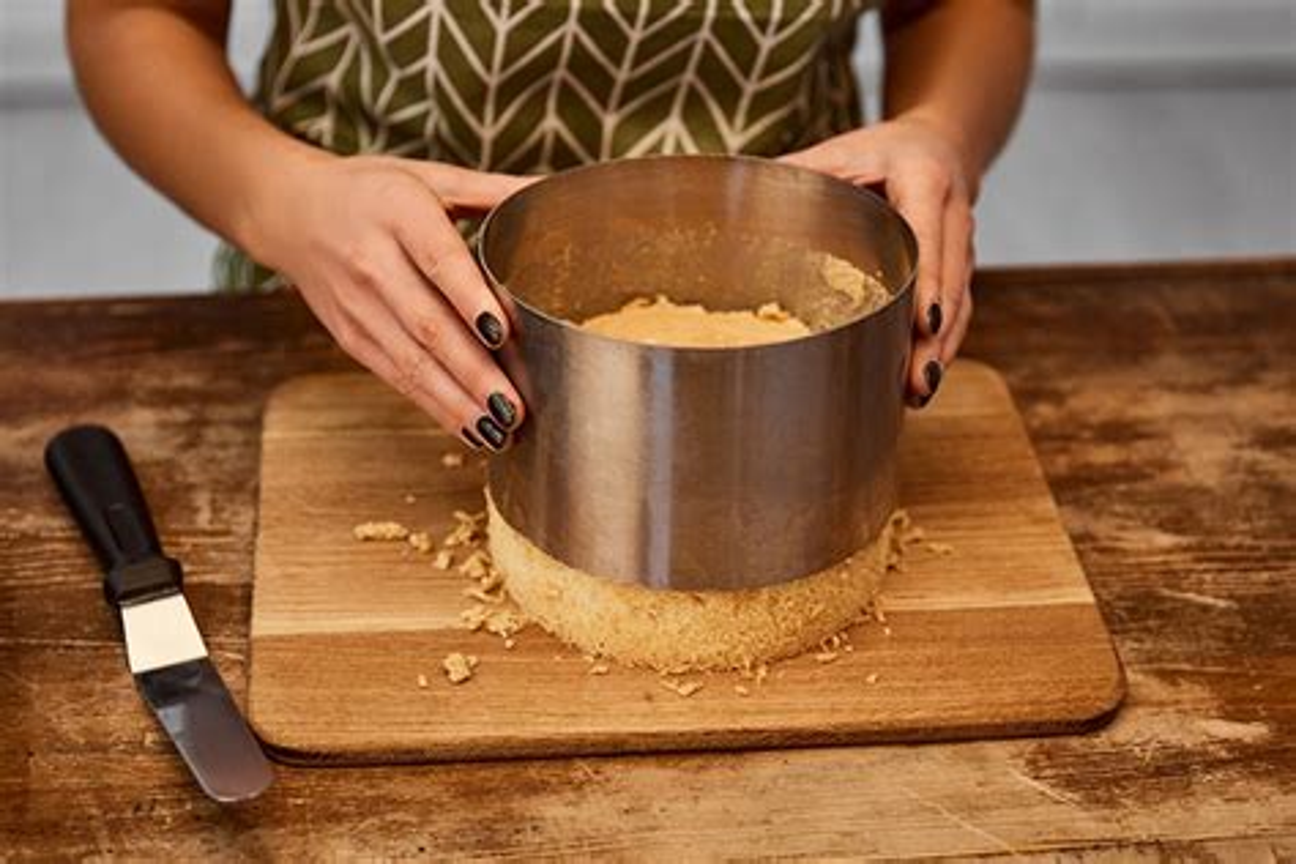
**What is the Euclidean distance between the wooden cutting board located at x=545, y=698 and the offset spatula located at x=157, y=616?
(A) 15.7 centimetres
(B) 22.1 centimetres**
A

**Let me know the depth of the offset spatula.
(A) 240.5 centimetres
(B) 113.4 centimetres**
B

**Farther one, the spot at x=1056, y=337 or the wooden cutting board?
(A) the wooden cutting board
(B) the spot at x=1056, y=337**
B

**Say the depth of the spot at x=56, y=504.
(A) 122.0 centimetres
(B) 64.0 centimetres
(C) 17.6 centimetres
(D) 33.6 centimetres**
A

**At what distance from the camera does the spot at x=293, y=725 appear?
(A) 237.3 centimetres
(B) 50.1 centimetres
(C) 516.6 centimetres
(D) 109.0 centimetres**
D

